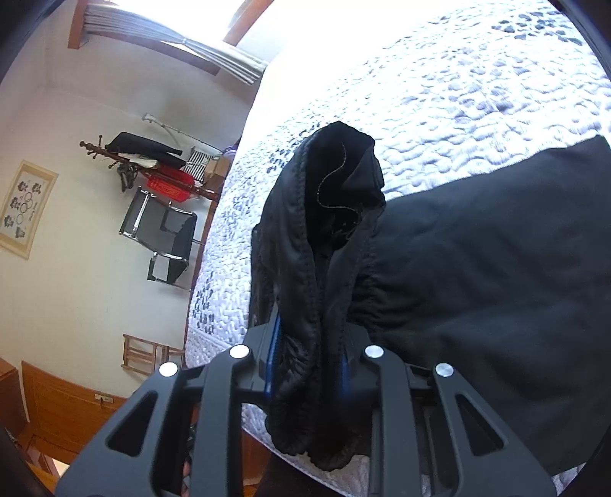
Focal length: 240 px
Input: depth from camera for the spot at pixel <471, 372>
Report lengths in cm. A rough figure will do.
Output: Maybe 9 cm.
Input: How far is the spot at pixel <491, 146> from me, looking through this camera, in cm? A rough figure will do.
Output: About 15 cm from the camera.
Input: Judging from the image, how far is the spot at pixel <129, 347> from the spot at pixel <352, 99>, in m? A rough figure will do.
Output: Just about 2.39 m.
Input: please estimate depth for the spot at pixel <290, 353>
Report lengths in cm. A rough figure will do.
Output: 10 cm from the camera.
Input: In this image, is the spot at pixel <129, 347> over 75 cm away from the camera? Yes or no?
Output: yes
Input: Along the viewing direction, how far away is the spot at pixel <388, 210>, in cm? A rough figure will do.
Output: Looks like 16 cm.
